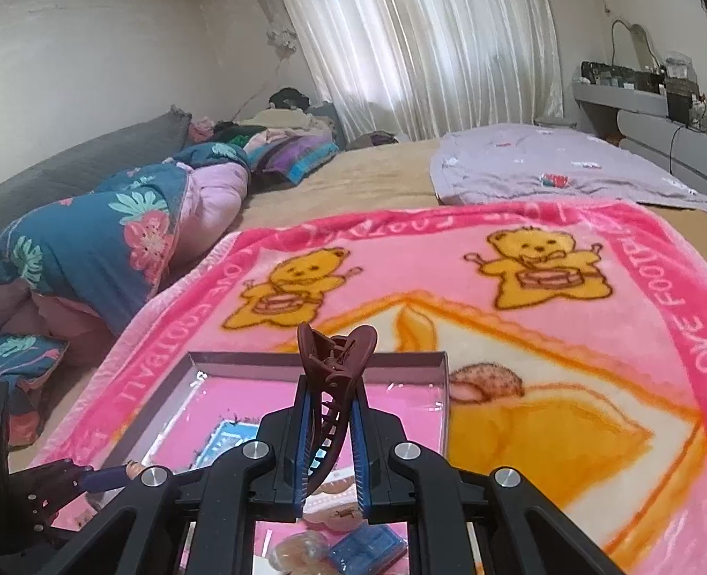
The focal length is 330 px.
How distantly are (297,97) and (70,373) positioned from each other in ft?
8.385

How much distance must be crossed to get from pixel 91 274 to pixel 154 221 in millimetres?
167

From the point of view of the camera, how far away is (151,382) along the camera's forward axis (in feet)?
1.285

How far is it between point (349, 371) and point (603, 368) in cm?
27.5

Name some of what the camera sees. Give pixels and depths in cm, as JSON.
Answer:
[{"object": "maroon hair clip", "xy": [333, 376], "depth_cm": 10.8}]

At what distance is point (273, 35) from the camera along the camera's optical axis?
2084 millimetres

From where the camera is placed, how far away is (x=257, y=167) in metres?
1.216

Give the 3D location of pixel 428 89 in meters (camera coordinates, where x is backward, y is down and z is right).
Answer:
(-2.135, -1.507, 0.588)

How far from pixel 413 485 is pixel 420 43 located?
8.839 ft

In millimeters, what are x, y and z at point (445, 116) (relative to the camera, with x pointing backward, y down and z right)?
(-2232, -1319, 723)

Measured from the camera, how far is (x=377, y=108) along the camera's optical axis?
2.359 meters

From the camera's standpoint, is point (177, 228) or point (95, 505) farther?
point (177, 228)

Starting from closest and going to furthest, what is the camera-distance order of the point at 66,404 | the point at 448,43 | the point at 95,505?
the point at 95,505
the point at 66,404
the point at 448,43

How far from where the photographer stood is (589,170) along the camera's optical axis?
62.8 cm

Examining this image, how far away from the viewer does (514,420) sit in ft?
0.762

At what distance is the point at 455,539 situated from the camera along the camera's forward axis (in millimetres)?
46

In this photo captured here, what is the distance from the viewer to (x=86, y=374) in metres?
0.477

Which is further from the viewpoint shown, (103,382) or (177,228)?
(177,228)
